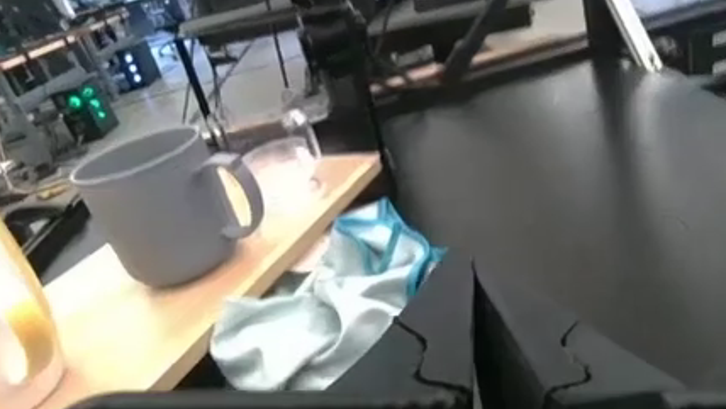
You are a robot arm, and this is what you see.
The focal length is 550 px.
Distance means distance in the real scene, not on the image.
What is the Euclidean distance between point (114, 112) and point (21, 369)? 556.5 cm
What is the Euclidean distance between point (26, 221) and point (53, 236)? 6.7 cm
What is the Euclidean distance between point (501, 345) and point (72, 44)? 587.7 cm
